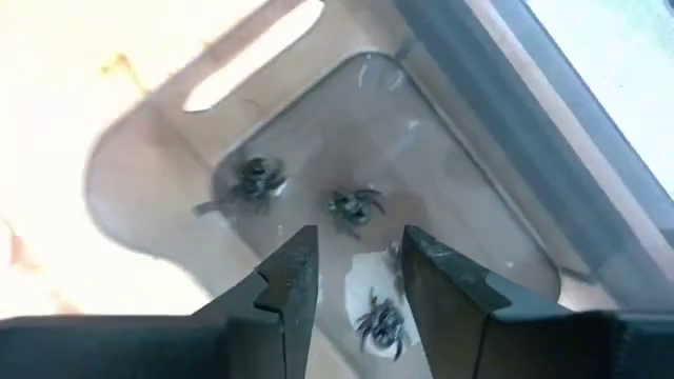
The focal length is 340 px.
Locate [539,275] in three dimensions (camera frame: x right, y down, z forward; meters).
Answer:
(0.110, 0.048, 0.183)

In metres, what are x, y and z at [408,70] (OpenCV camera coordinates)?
(0.038, -0.060, 0.177)

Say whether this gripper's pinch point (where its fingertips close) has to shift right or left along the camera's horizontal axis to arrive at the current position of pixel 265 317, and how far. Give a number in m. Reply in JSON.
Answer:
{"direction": "left", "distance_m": 0.022}

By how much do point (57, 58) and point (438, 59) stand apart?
19.2 cm

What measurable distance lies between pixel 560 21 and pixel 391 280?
0.530 feet

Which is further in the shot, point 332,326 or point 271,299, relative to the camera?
point 332,326

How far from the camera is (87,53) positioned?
17.0 centimetres

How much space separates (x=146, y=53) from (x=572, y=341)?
0.199 metres

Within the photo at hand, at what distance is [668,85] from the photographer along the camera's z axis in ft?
0.590

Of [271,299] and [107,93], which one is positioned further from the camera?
[107,93]

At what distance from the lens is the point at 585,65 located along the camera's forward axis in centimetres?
17.8

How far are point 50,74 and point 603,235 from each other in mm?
286

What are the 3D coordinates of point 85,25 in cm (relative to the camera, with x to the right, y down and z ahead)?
(-12.5, -8.1, 17.0)

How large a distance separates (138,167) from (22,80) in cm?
7.1

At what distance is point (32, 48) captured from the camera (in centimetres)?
16.9

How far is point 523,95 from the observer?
16.2cm

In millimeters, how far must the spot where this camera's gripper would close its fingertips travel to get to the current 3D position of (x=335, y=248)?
71

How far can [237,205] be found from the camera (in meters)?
0.176

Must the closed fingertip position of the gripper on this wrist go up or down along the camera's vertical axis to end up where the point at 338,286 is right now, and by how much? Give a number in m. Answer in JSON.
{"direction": "down", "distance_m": 0.034}

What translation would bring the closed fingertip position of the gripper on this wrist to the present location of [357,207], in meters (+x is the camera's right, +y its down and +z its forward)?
(0.001, -0.008, 0.067)

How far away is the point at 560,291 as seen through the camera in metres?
0.183

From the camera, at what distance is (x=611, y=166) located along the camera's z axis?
167mm

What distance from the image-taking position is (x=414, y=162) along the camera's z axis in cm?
17.9

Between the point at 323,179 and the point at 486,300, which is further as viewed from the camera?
the point at 323,179

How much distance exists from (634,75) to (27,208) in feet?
1.054
